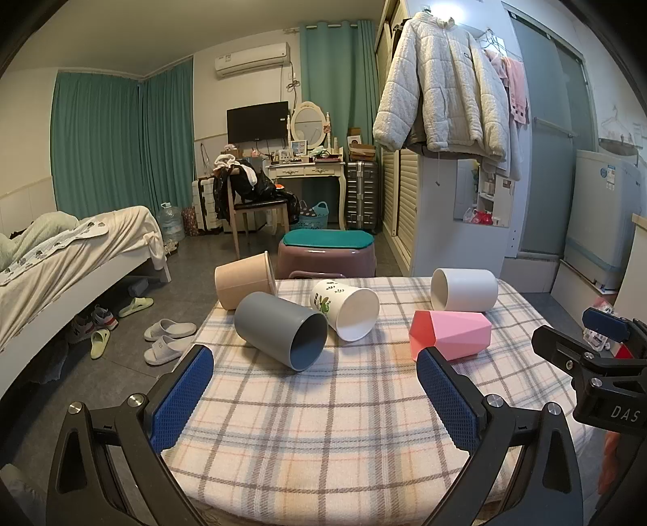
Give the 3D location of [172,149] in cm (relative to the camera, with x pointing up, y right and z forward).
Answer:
(172.2, -193.1, 265.6)

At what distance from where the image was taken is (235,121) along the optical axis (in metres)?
2.359

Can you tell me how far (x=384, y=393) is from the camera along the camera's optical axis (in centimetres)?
23.9

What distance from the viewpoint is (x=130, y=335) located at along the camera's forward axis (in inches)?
42.12

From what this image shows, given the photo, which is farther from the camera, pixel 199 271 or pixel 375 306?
pixel 199 271

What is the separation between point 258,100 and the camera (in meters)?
2.262

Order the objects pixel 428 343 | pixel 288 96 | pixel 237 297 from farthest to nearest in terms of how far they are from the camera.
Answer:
pixel 288 96, pixel 237 297, pixel 428 343

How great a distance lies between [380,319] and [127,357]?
121.2 centimetres

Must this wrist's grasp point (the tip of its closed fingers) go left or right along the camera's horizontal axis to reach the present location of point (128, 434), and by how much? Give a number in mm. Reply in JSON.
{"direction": "left", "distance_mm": 53}

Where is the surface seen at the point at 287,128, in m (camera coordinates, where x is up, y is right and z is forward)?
(1.597, -0.291, 2.325)

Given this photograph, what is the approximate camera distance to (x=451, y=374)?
0.082m

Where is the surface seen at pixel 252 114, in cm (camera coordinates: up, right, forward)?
(182.1, -70.4, 230.6)

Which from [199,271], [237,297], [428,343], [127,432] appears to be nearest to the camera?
[127,432]

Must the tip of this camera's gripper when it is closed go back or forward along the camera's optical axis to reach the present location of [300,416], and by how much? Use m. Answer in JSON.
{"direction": "forward", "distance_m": 0.090}

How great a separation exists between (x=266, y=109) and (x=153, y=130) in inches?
71.03

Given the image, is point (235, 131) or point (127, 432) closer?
point (127, 432)

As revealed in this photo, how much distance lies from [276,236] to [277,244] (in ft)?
0.709

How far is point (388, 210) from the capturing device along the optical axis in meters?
2.181

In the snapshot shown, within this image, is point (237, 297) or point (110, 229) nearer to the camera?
point (237, 297)

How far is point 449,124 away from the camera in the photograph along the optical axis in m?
0.800

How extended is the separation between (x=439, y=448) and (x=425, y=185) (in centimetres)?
116.5

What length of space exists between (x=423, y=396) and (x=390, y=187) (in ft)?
6.886

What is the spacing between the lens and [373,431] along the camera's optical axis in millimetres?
198

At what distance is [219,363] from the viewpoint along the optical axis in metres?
0.288

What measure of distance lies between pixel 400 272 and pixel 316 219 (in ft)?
2.575

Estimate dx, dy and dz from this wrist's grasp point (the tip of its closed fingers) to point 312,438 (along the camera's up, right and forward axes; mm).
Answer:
(-115, -2, 66)

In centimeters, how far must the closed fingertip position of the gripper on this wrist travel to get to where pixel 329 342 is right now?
19.7
